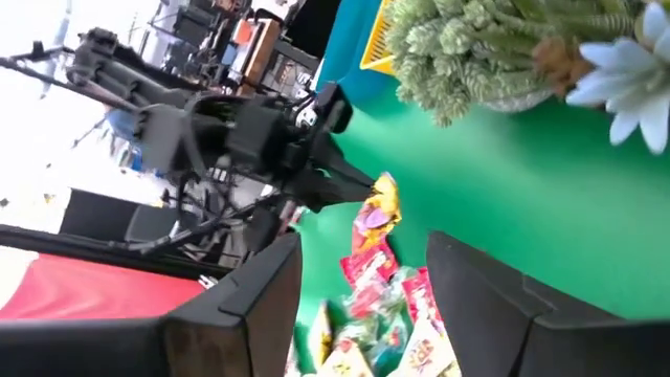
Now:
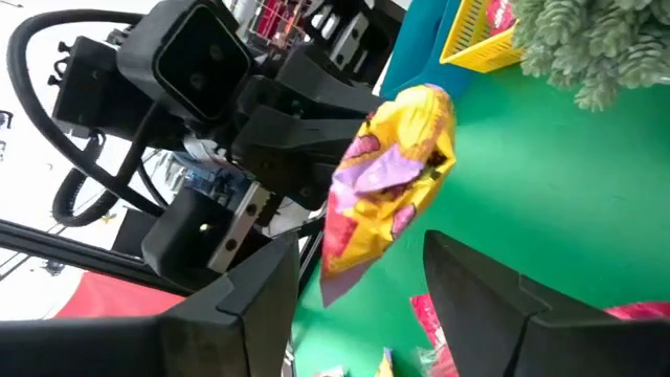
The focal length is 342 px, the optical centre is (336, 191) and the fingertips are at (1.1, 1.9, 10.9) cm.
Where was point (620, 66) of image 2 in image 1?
[444, 106]
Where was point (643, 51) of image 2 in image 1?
[454, 99]
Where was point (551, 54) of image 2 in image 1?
[410, 92]
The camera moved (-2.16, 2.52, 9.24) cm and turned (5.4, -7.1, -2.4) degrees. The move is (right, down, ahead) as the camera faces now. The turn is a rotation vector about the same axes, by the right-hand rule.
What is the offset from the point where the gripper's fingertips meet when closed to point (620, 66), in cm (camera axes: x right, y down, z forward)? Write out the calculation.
In image 1: (444, 106)
Lens distortion: small
With the camera's turn undone = (444, 106) rotated by (-5.4, 7.1, 2.4) degrees = (493, 142)
Disparity in x = 493 − 620 = -127 px
Pixels from centre = 493 − 336 = 157 px
Depth = (focal length × move right − pixels from centre × move ahead) ÷ disparity = (342 × (-2.16) − 157 × 9.24) ÷ (-127) = (-738.72 − 1450.68) ÷ (-127) = -2189.4 ÷ (-127) = 17.2 cm
Right of the camera ≈ 14.5 cm
Down from the camera ≈ -6.4 cm
From the fingertips = (right, down, depth) − fingertips = (14.5, -6.4, 17.2) − (1.1, 1.9, 10.9) = (13.4, -8.3, 6.3) cm
Between the fingers? no
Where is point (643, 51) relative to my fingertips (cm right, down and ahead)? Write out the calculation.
In image 1: (454, 99)
Lens distortion: small
With the camera's turn undone = (454, 99) rotated by (-5.4, 7.1, 2.4) degrees = (504, 135)
Disparity in x = 504 − 643 = -139 px
Pixels from centre = 504 − 336 = 168 px
Depth = (focal length × move right − pixels from centre × move ahead) ÷ disparity = (342 × (-2.16) − 168 × 9.24) ÷ (-139) = (-738.72 − 1552.32) ÷ (-139) = -2291.04 ÷ (-139) = 16.5 cm
Right of the camera ≈ 15.0 cm
Down from the camera ≈ -6.8 cm
From the fingertips = (right, down, depth) − fingertips = (15.0, -6.8, 16.5) − (1.1, 1.9, 10.9) = (13.9, -8.7, 5.6) cm
Between the fingers? no
